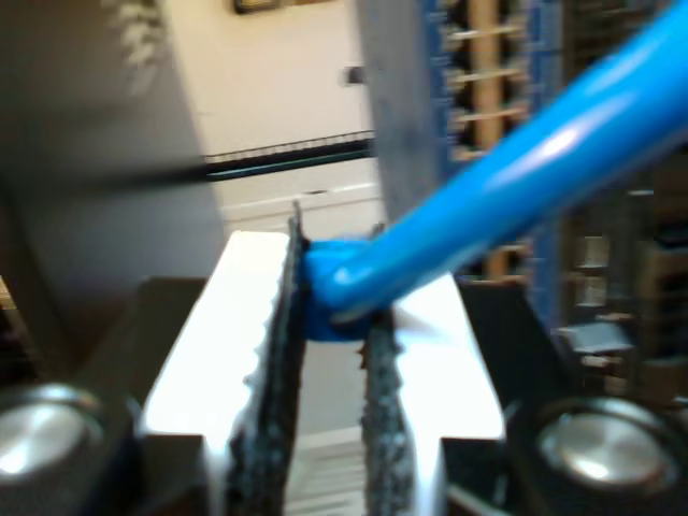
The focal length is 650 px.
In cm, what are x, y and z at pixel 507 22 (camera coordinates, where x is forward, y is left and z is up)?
(22.6, -5.3, 8.0)

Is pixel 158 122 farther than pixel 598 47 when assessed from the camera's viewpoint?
Yes

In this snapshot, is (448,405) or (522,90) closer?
(448,405)

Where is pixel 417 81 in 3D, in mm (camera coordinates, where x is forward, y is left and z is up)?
(247, -25, 66)

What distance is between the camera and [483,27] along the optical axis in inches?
8.91

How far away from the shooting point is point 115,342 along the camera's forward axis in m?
0.080

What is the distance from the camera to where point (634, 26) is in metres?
0.217

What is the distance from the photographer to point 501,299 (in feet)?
0.306

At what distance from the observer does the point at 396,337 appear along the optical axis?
0.082 meters

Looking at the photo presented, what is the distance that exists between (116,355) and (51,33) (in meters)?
0.314

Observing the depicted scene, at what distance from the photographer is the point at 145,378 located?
0.073 meters

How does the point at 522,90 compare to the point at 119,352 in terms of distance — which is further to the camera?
the point at 522,90

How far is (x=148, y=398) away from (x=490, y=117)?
0.653 ft

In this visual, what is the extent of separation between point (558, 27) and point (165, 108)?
38.4cm

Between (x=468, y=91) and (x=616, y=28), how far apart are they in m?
0.052

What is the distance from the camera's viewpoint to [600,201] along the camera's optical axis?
25.4 cm

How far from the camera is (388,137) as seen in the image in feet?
1.169
